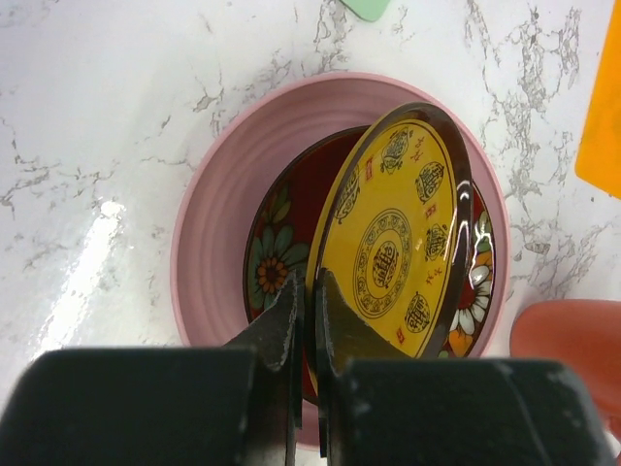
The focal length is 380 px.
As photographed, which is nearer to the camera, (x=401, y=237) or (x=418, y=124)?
(x=418, y=124)

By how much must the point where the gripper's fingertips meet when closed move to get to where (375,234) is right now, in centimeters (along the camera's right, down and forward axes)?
(3.0, -1.9, 3.0)

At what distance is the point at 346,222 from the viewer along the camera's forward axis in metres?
0.162

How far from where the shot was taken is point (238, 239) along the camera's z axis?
200mm

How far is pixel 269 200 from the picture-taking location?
0.181 metres

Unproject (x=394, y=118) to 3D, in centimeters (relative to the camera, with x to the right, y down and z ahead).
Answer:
(3.2, -4.7, 15.5)

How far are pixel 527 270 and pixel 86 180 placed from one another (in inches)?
11.43

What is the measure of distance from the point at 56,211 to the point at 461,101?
0.245 metres

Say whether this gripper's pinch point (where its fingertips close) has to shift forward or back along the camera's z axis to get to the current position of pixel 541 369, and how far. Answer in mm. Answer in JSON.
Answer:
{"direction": "back", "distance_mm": 116}

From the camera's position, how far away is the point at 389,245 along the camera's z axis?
188 mm

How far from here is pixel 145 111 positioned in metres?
0.185

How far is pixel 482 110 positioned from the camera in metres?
0.261

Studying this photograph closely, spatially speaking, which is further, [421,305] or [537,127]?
[537,127]

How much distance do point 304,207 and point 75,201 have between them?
0.351 ft

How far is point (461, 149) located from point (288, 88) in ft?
0.299

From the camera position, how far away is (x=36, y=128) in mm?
169

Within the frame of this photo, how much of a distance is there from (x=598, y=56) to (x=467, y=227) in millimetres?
221

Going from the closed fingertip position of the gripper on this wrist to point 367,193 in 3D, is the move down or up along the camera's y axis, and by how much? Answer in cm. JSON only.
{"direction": "up", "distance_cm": 3.7}

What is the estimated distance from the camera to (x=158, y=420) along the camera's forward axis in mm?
31

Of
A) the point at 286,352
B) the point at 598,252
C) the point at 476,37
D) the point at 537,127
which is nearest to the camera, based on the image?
the point at 286,352

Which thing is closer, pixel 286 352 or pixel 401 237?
pixel 286 352

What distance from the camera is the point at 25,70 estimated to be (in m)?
0.167

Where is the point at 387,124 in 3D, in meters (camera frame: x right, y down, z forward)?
(0.029, -0.044, 0.153)

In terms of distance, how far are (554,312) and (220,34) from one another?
0.272m

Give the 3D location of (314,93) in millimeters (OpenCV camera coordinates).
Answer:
(-1, -71, 191)

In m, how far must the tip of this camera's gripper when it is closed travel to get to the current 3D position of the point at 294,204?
0.050

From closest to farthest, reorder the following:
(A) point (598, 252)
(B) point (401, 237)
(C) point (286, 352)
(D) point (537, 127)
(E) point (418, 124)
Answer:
1. (C) point (286, 352)
2. (E) point (418, 124)
3. (B) point (401, 237)
4. (D) point (537, 127)
5. (A) point (598, 252)
